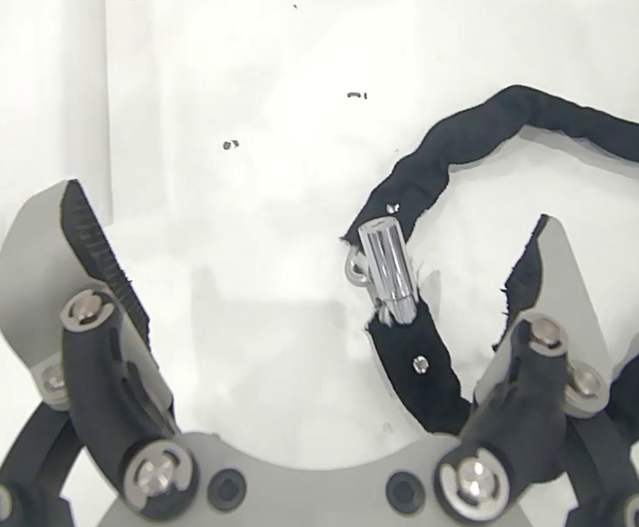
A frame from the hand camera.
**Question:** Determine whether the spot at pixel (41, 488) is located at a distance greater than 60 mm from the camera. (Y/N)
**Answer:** Y

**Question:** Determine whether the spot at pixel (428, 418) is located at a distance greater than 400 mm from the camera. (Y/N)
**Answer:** N

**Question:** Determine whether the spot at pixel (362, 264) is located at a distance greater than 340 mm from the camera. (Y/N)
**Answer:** N

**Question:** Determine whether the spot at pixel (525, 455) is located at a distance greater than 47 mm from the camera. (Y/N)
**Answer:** Y

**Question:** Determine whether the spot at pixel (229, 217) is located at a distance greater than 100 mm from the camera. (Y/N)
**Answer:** Y

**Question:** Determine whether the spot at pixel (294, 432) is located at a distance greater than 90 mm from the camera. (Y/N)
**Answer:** Y

